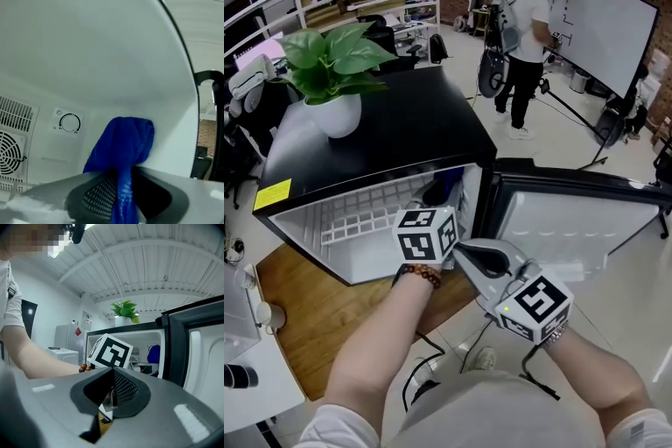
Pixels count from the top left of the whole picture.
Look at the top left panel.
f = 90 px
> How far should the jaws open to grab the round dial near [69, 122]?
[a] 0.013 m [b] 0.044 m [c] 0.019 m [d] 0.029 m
[b]
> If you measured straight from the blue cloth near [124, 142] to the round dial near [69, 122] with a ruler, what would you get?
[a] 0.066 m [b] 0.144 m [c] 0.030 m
[b]
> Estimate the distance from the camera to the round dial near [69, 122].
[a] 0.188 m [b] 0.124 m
[a]
